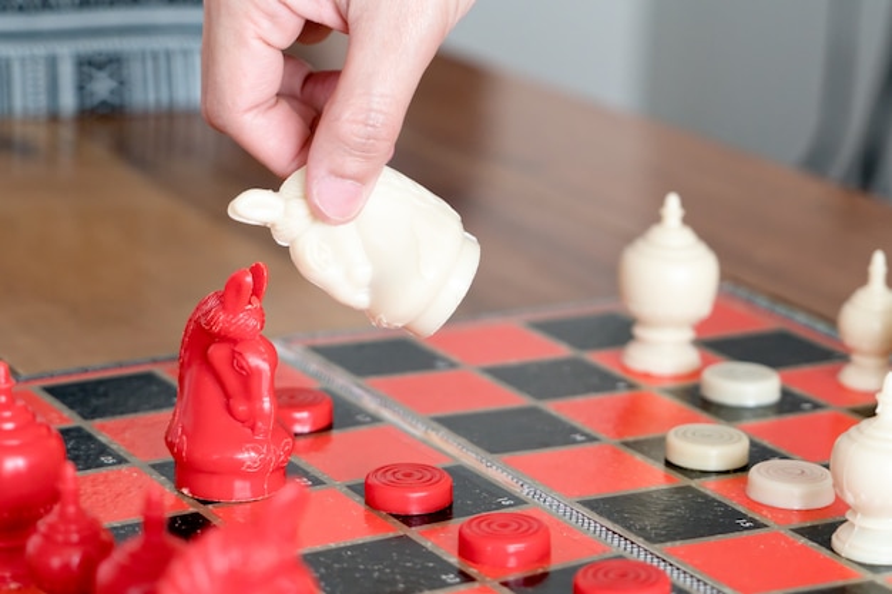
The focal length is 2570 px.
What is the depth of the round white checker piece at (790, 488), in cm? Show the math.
Edges: (746, 484), (835, 492)
Real span ≈ 2.3 cm
Span in pixels = √((835 - 746)² + (492 - 484)²) = 89 px
Depth = focal length × real span / span in pixels = 2570 × 2.3 / 89 = 66.4 cm
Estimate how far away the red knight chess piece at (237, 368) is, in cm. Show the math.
Edges: (229, 276), (264, 498)
Real span ≈ 5.6 cm
Span in pixels = √((264 - 229)² + (498 - 276)²) = 225 px
Depth = focal length × real span / span in pixels = 2570 × 5.6 / 225 = 64.0 cm
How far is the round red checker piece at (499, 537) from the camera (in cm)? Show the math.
Edges: (458, 541), (550, 541)
Real span ≈ 2.2 cm
Span in pixels = 550 - 458 = 92 px
Depth = focal length × real span / span in pixels = 2570 × 2.2 / 92 = 61.5 cm
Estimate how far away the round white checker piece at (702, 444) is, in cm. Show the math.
Edges: (665, 446), (749, 449)
Real span ≈ 2.2 cm
Span in pixels = √((749 - 665)² + (449 - 446)²) = 84 px
Depth = focal length × real span / span in pixels = 2570 × 2.2 / 84 = 67.3 cm
